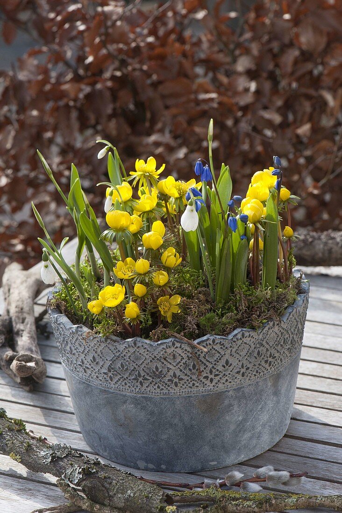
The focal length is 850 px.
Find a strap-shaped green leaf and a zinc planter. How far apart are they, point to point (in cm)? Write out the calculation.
Strap-shaped green leaf: at (270, 245), depth ≈ 90.0 cm
Zinc planter: at (184, 391), depth ≈ 88.2 cm
Difference in the image plane ≈ 17.7 cm
Depth difference = 90.0 − 88.2 = 1.8 cm
Distance = √(difference in the image plane² + depth difference²) = √(17.7² + 1.8²) = 17.8 cm
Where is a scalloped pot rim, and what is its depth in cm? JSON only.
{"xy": [197, 341], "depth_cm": 86.5}
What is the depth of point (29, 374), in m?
1.074
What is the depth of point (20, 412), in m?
1.054
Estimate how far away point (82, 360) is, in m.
0.903
